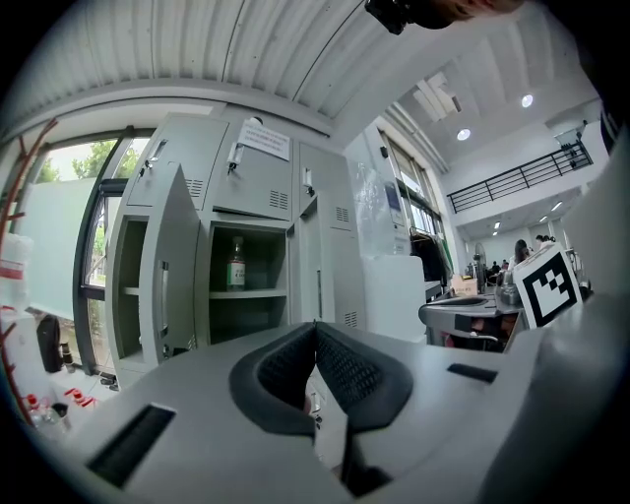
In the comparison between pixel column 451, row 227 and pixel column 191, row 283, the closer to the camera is pixel column 191, row 283.
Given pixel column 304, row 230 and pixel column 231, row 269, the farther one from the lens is pixel column 231, row 269.
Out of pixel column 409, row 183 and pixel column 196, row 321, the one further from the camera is pixel column 409, row 183.
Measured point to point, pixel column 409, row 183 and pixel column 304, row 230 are 418.8 cm apart.
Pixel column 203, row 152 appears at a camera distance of 40.0 cm.
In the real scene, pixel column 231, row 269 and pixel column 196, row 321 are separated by 21.0 cm, point to point.
